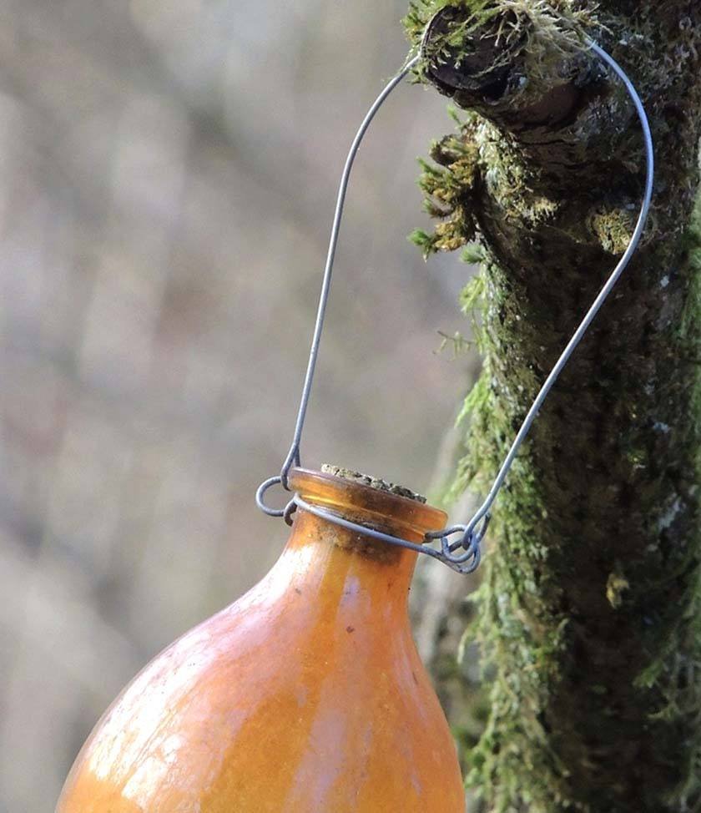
(1) How far does the camera sit from the glass bottle neck at (355, 549)?
Solution: 30.9 cm
(2) Find the depth of point (592, 22).
Solution: 29.4 cm
(3) The glass bottle neck at (355, 549) is how far from the bottle mouth opening at (368, 501)?
Solution: 1.3 cm
(4) what is distance of the bottle mouth opening to the camera
Solution: 30.1 cm
(5) distance from camera to point (649, 524)?
Solution: 36.8 cm
(6) Estimate how far from the lens point (506, 156) is.
Solution: 31.1 cm
